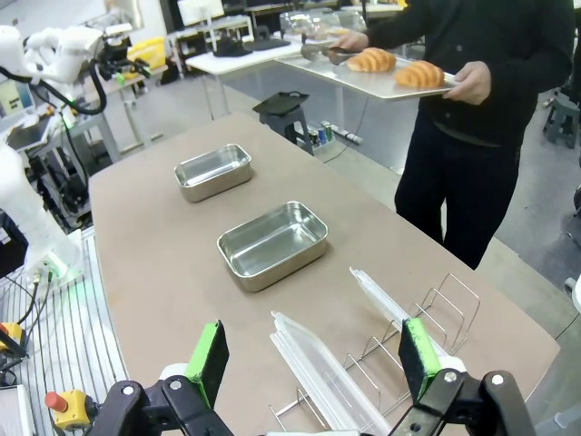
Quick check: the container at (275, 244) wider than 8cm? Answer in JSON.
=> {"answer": true}
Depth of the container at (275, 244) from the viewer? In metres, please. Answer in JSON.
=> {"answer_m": 0.645}
